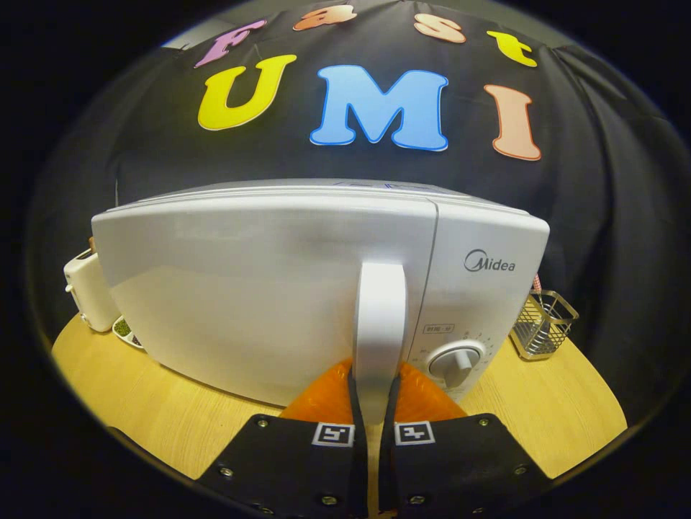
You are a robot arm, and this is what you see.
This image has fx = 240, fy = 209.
- What's nearer the camera in this picture, the tall white door handle at (380, 317) or the round knob at (455, 362)?
= tall white door handle
- The white microwave at (253, 289) — depth? (Unit: cm) Digits only.
= 12.5
- How much farther into the scene does the point at (558, 177) lie than the point at (248, 282)? (Unit: cm) Digits only.
= 28.7
- Does the point at (423, 240) lie beyond 20 centimeters of the camera? (Y/N)
= N.
- Give the depth of the point at (225, 349) relative to the camera. (Unit: cm) Digits only.
= 15.4
- Could you check if the point at (262, 336) is closer to the camera than 23 centimeters? (Y/N)
= Y.
- How much is the distance from the tall white door handle at (380, 317) to the white microwave at (253, 289)? (Unit: cm) Digits only.
= 7.3
